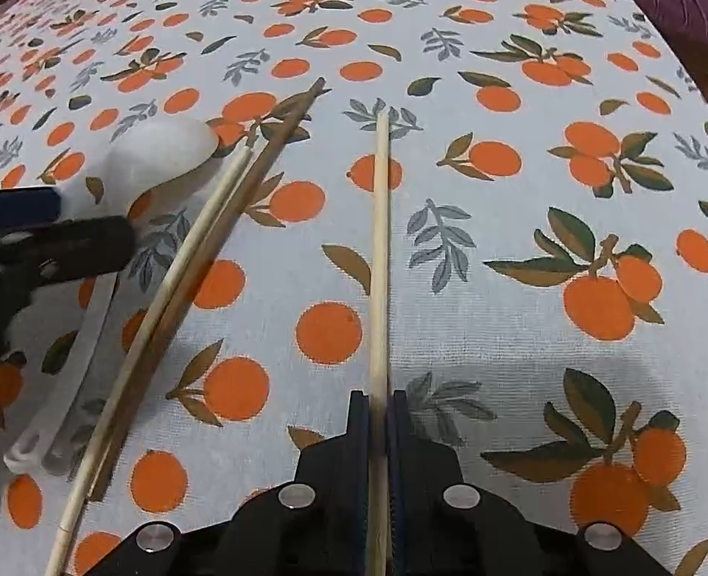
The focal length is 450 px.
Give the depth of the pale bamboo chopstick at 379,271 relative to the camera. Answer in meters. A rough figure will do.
~0.15 m
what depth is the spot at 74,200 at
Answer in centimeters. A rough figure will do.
~19 cm
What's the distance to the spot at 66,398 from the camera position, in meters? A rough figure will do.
~0.14 m
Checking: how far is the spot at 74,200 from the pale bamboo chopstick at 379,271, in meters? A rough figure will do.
~0.16 m
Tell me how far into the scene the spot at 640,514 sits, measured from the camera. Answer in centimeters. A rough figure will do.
~10 cm
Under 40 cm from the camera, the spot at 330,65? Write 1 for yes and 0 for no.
1
